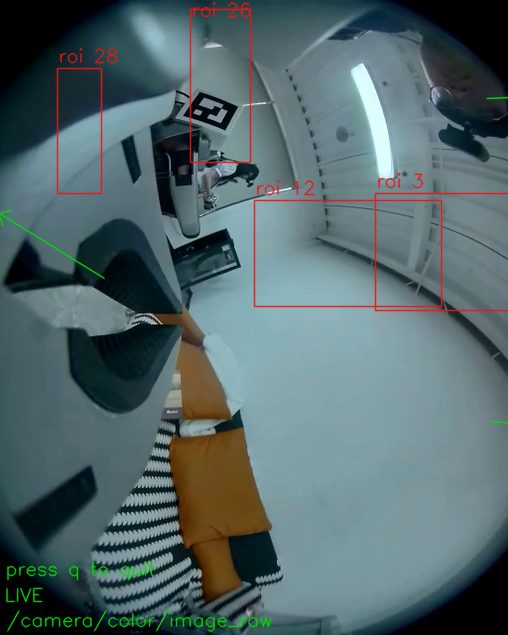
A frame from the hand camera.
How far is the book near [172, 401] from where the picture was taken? 0.57 meters
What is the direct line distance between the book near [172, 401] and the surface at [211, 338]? 0.55 meters
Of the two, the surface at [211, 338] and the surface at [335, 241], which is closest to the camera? The surface at [211, 338]
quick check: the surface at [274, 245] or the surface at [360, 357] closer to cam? The surface at [360, 357]
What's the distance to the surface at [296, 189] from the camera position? 2.00 meters
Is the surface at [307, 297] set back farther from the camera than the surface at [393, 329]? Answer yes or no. Yes
